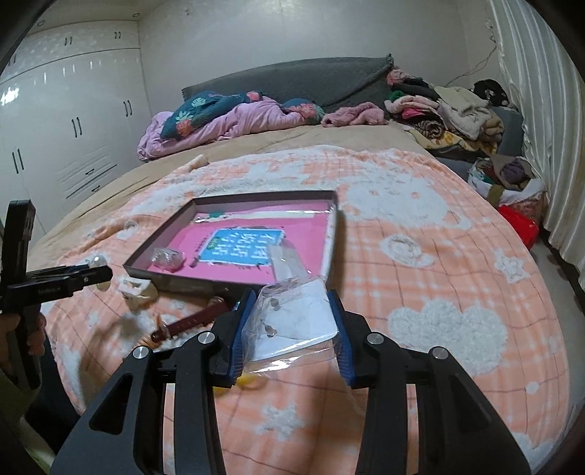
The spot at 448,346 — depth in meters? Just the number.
0.162

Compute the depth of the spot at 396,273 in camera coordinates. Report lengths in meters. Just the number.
0.250

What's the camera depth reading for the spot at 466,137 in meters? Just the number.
1.071

